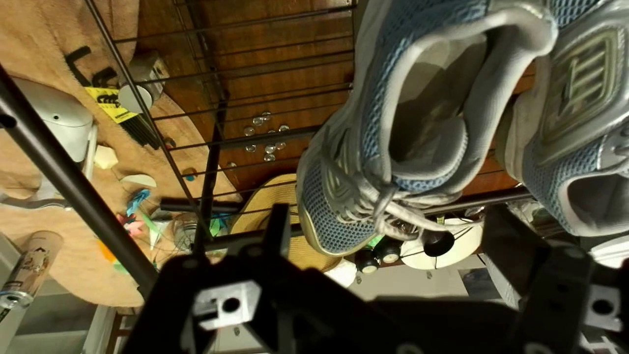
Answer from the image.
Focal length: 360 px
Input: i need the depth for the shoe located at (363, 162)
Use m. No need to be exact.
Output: Around 0.20 m.
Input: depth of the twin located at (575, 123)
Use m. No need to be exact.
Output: Around 0.23 m.
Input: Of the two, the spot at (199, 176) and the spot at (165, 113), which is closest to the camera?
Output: The spot at (165, 113).
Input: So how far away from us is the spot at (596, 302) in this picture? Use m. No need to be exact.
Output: Around 0.11 m.
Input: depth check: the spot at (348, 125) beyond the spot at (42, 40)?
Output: No.
